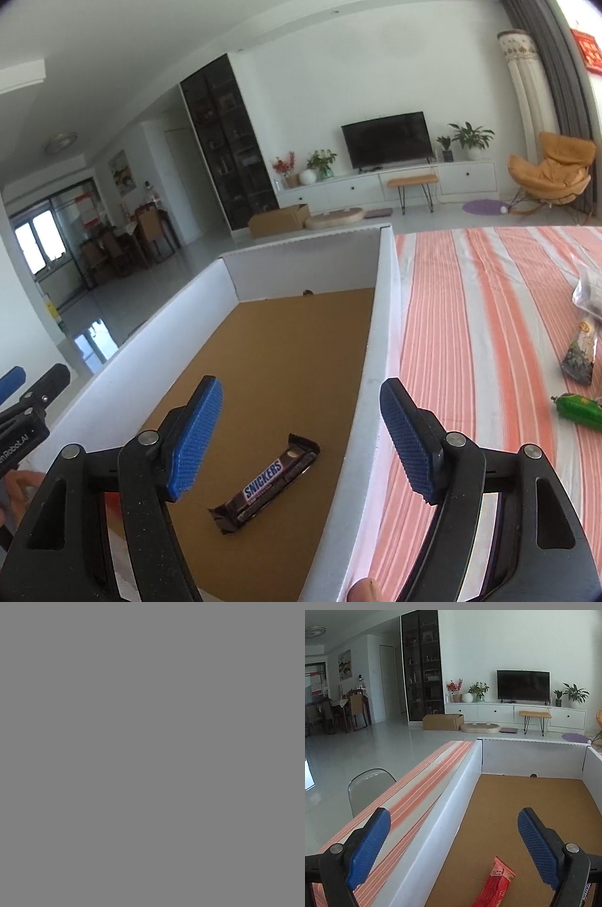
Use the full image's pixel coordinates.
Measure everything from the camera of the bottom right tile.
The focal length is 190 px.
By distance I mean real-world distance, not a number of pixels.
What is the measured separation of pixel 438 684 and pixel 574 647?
242.4 cm

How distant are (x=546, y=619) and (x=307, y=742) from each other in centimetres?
533.6

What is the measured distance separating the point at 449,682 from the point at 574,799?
3.075 meters

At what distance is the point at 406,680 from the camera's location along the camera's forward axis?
3.243 metres

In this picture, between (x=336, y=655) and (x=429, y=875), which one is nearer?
(x=429, y=875)

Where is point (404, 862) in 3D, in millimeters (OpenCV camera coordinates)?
(-40, 85, 131)

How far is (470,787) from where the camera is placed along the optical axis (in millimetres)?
353

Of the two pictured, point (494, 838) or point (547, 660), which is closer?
point (494, 838)

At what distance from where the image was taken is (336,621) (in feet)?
8.458

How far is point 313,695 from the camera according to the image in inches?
149.91

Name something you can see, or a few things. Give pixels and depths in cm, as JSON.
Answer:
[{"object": "white-walled box", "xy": [450, 806], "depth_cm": 23.2}, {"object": "grey chair", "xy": [369, 787], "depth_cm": 71.1}, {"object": "red snack packet", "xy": [485, 905], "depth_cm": 15.1}]

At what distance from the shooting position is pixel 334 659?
12.483 ft

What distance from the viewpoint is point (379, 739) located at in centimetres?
291.0

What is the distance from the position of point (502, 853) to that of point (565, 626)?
3356mm

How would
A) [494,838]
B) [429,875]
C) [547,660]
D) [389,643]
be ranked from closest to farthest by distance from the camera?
[429,875] → [494,838] → [547,660] → [389,643]

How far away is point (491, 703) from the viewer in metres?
2.812

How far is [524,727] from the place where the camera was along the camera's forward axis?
2.652 m

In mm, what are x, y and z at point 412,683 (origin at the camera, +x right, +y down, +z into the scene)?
(-764, -1405, 3227)
